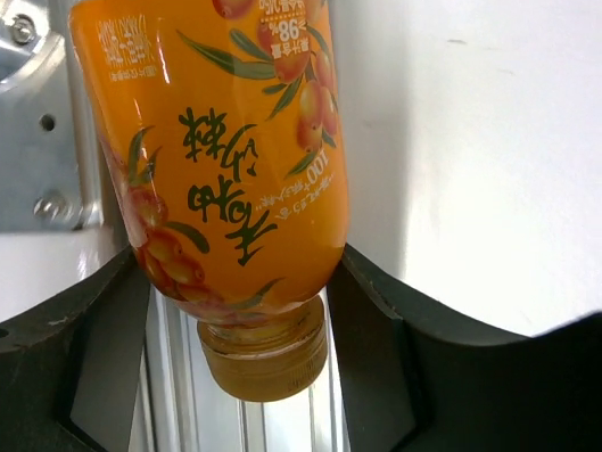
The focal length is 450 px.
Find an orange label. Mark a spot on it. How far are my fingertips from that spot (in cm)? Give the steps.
Where the fingertips would meet: at (237, 252), depth ≈ 14.9 cm
Orange label: at (208, 70), depth ≈ 8.9 cm
Forward = object depth − fingertip depth = 8.9 − 14.9 = -6.0 cm
Right of the fingertips ≈ -0.5 cm
Down from the fingertips ≈ -4.5 cm
Distance = √(forward² + right² + down²) = √((-6.0)² + (-0.5)² + (-4.5)²) = 7.5 cm
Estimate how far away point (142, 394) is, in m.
0.18
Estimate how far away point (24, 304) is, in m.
0.18
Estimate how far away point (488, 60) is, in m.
0.14
